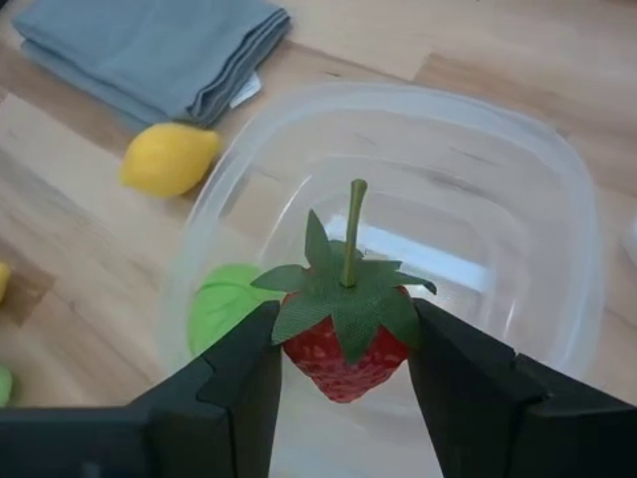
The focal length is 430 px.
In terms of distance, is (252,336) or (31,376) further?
(31,376)

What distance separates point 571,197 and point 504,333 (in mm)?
66

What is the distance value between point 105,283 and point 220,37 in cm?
18.6

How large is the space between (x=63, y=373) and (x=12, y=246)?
11.4cm

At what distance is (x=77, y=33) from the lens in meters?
0.347

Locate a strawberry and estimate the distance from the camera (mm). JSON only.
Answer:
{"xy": [344, 333], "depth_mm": 92}

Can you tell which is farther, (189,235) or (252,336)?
(189,235)

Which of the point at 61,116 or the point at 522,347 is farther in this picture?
the point at 61,116

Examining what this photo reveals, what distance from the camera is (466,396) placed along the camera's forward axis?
73 millimetres

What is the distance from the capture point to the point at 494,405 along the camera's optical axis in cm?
6.4

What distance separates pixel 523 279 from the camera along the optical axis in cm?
20.4

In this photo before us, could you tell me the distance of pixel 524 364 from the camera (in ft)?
0.232

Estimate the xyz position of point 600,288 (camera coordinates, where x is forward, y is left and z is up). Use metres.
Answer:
(0.196, -0.126, -0.022)

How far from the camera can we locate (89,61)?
0.333 meters

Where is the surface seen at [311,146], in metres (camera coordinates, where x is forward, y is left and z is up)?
(0.265, 0.005, 0.056)

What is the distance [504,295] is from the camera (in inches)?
8.02

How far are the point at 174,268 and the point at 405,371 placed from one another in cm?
14.8

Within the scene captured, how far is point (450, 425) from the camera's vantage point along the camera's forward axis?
0.079 metres
